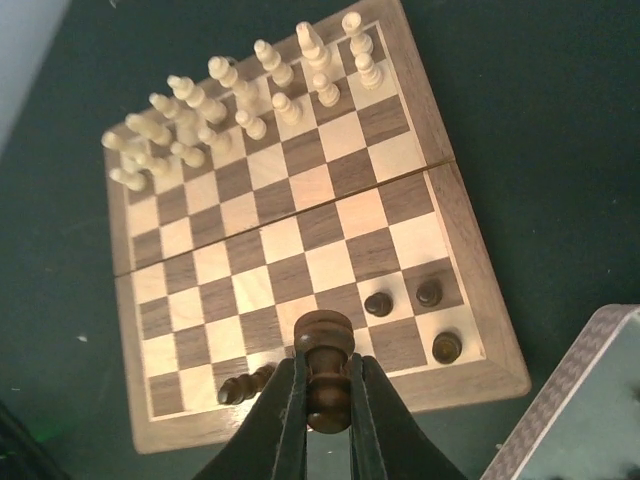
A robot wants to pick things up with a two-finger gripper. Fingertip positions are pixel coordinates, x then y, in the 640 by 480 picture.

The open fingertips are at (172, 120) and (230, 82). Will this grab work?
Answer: Yes

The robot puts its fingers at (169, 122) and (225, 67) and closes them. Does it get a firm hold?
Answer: No

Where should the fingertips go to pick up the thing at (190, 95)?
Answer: [[187, 115], [215, 91]]

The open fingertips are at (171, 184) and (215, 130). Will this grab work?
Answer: No

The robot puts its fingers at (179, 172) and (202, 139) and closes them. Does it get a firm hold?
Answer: Yes

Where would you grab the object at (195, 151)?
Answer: [[183, 177], [201, 136]]

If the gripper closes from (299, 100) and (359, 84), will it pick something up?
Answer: No

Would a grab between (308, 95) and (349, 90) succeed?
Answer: Yes

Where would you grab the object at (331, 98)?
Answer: [[310, 88], [346, 94]]

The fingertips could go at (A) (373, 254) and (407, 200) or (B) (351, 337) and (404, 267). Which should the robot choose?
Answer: B

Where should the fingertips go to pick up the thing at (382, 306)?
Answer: [[379, 275], [380, 335]]

